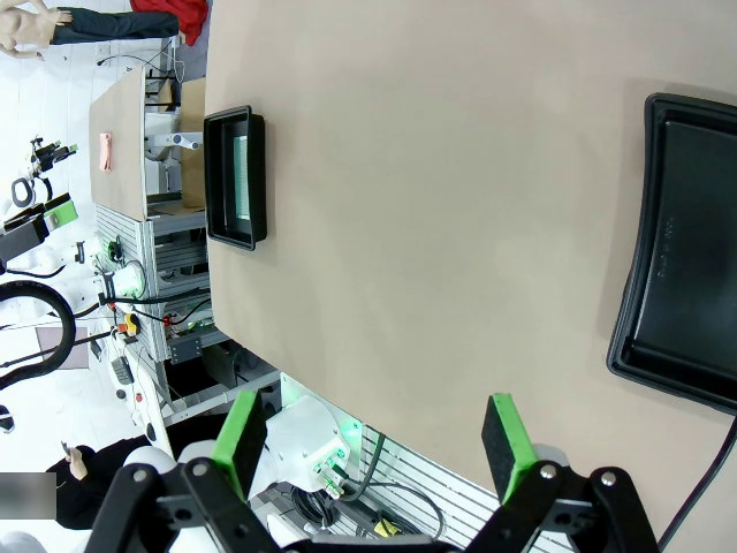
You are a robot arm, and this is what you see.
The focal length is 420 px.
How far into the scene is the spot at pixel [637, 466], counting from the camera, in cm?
26.8 cm
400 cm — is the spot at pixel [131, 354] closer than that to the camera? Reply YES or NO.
YES
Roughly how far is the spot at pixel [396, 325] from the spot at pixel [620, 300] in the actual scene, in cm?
22.3 cm
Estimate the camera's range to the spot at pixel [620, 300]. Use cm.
26.4 cm
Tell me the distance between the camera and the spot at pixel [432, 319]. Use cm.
38.8 cm
